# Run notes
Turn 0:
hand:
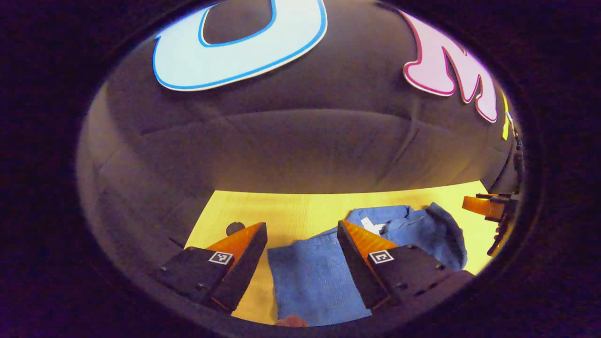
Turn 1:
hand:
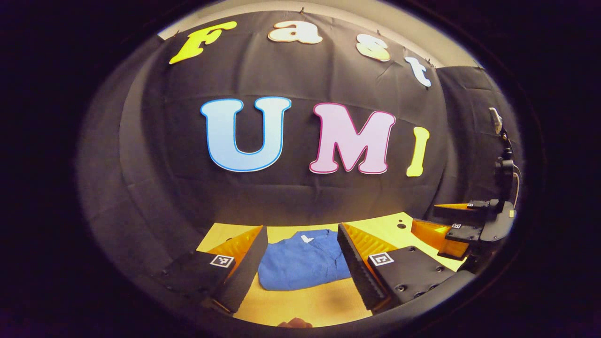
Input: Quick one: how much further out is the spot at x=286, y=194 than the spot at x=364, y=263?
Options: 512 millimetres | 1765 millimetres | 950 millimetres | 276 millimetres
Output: 512 millimetres
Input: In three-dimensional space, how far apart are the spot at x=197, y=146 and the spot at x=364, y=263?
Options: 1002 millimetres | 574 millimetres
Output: 574 millimetres
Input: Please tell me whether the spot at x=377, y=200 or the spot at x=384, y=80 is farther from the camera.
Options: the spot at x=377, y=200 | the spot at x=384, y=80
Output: the spot at x=377, y=200
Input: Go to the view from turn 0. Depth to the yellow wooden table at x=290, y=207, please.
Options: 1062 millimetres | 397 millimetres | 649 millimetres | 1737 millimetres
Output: 397 millimetres
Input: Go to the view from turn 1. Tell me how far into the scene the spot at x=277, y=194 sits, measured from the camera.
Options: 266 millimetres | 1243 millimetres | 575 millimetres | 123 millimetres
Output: 575 millimetres
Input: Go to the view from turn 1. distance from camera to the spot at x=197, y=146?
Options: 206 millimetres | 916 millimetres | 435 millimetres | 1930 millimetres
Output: 435 millimetres
